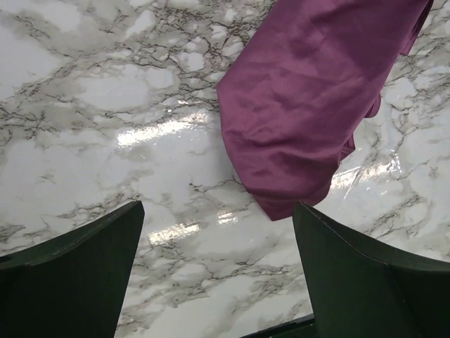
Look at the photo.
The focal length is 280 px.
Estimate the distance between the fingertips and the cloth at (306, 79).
approx. 0.216m
